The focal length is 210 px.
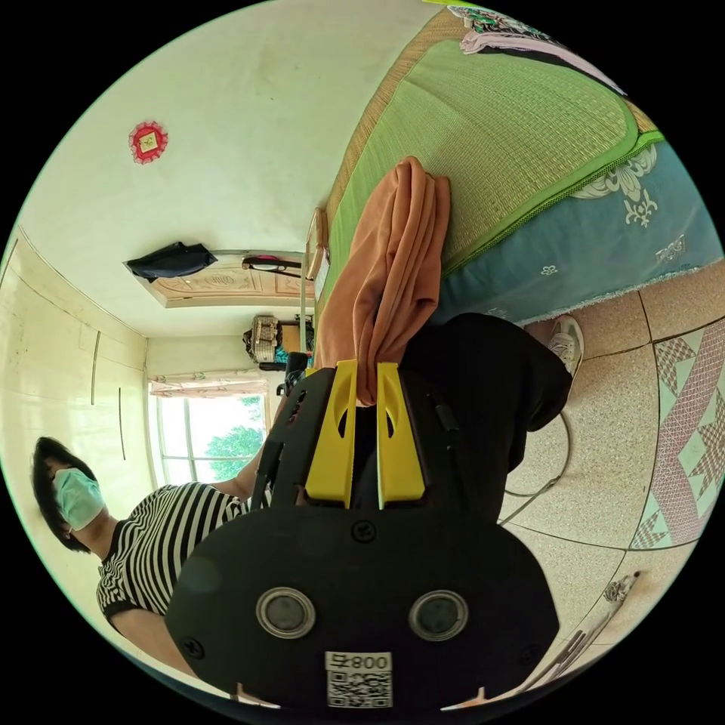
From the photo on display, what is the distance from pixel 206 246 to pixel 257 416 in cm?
272.3

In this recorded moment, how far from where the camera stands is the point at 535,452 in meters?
0.57

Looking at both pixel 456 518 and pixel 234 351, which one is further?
pixel 234 351

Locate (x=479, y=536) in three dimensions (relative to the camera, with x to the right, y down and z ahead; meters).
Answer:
(0.031, 0.046, 0.041)

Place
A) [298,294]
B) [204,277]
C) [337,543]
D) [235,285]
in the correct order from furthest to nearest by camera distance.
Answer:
[298,294] → [235,285] → [204,277] → [337,543]

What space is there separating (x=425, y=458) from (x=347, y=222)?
88.4 centimetres

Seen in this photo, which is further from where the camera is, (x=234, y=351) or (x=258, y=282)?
(x=234, y=351)

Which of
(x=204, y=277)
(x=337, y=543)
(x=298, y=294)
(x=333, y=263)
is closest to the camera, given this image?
(x=337, y=543)

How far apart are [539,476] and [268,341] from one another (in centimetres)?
276.3

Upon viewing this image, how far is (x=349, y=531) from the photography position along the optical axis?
0.145ft

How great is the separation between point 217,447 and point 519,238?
13.471ft

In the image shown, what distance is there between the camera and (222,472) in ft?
9.40

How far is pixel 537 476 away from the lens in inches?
21.38

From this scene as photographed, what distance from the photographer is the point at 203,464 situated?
2761 mm

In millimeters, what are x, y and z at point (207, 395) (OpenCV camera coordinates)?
(-2422, 434, 2670)

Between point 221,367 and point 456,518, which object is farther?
point 221,367

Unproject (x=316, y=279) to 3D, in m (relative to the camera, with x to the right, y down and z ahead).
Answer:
(-0.300, -0.527, 1.200)

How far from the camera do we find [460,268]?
25.3 cm

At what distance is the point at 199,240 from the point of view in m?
1.07

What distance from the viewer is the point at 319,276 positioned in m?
1.15

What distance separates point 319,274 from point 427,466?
1237mm

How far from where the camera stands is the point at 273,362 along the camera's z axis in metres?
2.94

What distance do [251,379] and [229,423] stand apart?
890 millimetres
